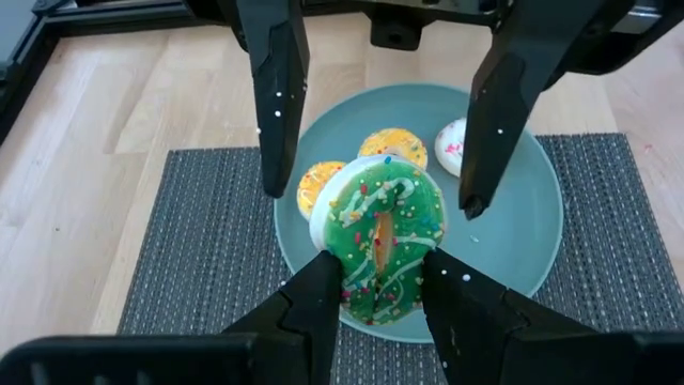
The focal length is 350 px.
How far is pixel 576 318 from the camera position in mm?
199

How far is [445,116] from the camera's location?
0.833ft

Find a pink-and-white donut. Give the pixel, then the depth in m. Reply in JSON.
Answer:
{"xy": [453, 144], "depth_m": 0.236}

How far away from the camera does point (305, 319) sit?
6.3 centimetres

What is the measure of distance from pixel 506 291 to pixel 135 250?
0.266 m

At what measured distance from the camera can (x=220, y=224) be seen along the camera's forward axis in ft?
0.840

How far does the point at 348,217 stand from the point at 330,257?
0.013 m

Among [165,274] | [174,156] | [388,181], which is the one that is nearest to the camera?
[388,181]

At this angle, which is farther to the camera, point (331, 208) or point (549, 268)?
point (549, 268)

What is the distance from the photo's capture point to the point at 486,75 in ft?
0.340

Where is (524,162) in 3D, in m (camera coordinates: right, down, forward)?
(0.118, -0.023, 0.226)

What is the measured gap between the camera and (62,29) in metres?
0.369

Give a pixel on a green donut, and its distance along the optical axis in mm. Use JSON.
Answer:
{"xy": [383, 237], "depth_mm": 96}

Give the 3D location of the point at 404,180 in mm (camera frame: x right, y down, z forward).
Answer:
(16, -4, 93)

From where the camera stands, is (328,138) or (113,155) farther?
(113,155)

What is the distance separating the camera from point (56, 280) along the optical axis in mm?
256

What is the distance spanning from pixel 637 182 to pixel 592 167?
0.028 m

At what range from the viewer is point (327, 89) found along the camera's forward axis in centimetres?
29.6

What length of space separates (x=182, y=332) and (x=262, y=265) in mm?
67
